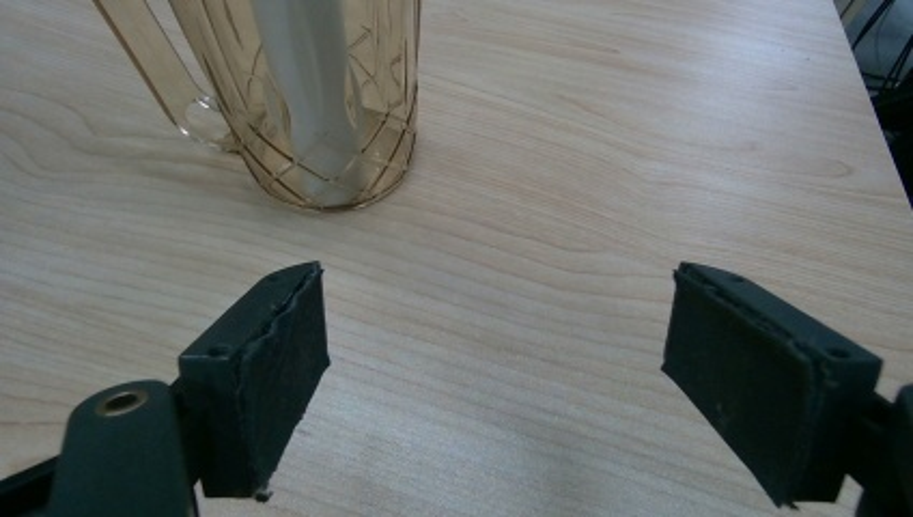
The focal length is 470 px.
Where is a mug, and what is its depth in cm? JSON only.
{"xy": [308, 61], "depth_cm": 13.9}
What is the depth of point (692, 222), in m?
0.19
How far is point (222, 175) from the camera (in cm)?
19.3
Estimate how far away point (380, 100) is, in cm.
15.9
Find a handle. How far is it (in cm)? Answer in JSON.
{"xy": [179, 82], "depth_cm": 18.1}
